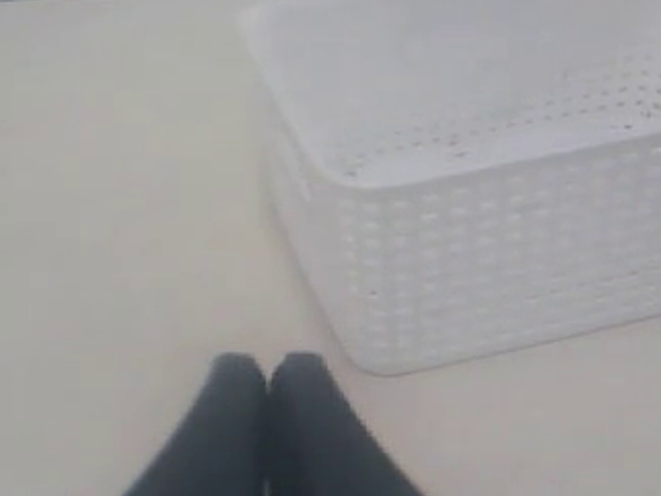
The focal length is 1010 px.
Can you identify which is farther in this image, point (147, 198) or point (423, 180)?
point (147, 198)

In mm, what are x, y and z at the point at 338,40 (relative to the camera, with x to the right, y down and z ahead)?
(4, -92, 445)

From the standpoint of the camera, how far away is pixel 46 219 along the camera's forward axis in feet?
1.511

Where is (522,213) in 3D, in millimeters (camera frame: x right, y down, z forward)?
(63, -12, 337)

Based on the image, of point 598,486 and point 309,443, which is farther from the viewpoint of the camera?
point 598,486

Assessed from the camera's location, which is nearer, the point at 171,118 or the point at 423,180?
the point at 423,180

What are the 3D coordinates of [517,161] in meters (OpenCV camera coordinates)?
(0.058, -0.027, 0.319)

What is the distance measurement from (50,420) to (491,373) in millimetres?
160

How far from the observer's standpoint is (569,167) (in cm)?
32.9

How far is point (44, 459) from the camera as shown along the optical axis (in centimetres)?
35.0

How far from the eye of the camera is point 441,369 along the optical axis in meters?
0.380

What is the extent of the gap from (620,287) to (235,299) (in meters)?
0.148

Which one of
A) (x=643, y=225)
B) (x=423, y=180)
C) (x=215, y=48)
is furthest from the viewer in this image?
(x=215, y=48)

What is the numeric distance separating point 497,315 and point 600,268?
0.132 feet

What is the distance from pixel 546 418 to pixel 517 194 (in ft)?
0.271

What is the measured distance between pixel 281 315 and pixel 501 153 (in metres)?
0.153

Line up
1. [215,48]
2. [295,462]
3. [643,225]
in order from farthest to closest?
[215,48] → [643,225] → [295,462]

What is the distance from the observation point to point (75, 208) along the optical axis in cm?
46.7

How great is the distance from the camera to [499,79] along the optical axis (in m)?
0.485

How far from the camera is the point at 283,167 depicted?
0.405m

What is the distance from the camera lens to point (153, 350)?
1.280 feet

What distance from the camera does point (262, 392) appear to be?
0.346 feet

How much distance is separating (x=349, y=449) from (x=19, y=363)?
1.044 ft
